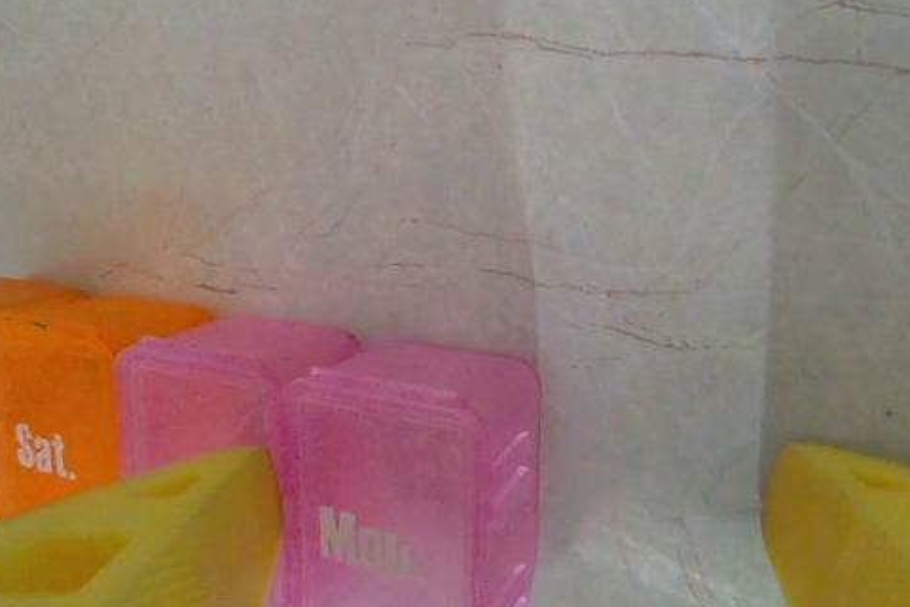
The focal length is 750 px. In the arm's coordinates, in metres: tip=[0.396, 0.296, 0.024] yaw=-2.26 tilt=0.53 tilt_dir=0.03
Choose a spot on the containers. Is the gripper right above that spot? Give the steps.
Containers: at (389, 507)
Going straight down, the gripper lands at: (522, 484)
Offset right in the picture ≈ -0.013 m
Offset up in the picture ≈ 0.000 m
Picture right, in the arm's axes = (cos(yaw), sin(yaw)) = (cos(-2.26), sin(-2.26)) = (-0.636, -0.772)
Picture up, in the arm's axes = (-sin(yaw), cos(yaw)) = (0.772, -0.636)
Move = offset right · picture right + offset up · picture up = -0.013 · (-0.636, -0.772) + 0.000 · (0.772, -0.636) = (0.008, 0.010) m
Target = tip + move = (0.396, 0.296) + (0.008, 0.010) = (0.404, 0.306) m
Length of the move = √(0.008² + 0.010²) = 0.013 m
Lined up (within 0.02 m)? 0.013 < 0.02, so yes
